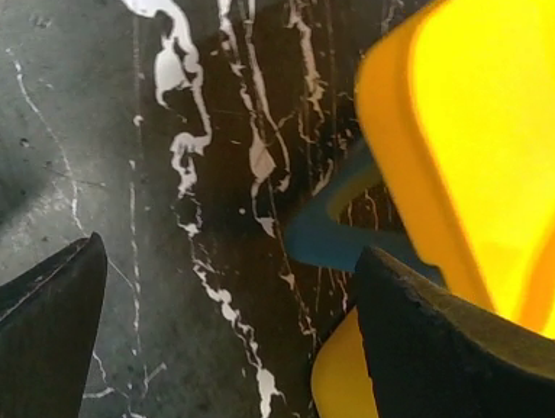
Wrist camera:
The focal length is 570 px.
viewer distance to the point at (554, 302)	9.5 in
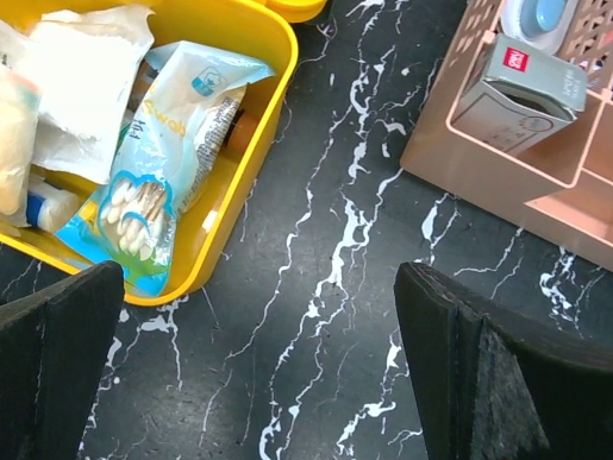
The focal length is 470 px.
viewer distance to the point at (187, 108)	10.2 in
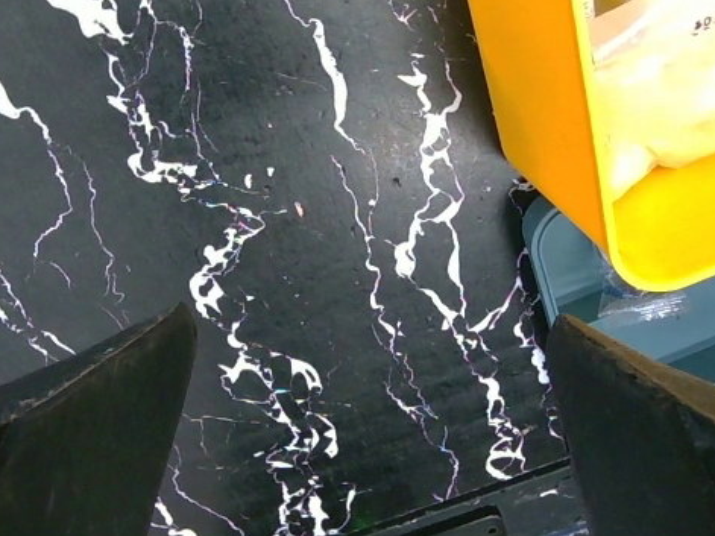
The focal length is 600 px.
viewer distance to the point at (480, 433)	15.1 in
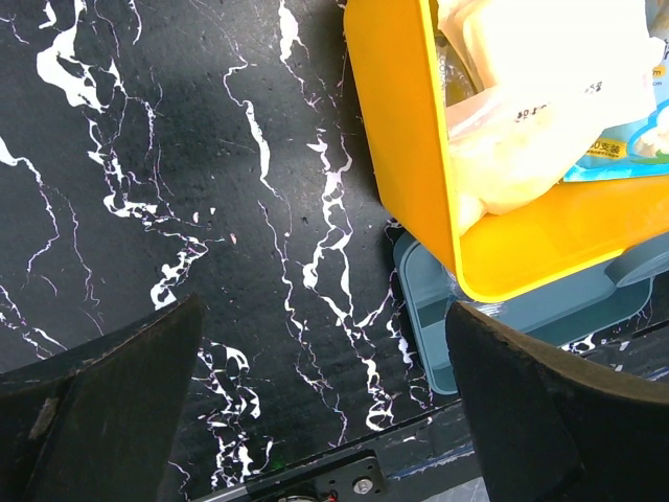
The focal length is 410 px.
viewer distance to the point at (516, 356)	3.6 in
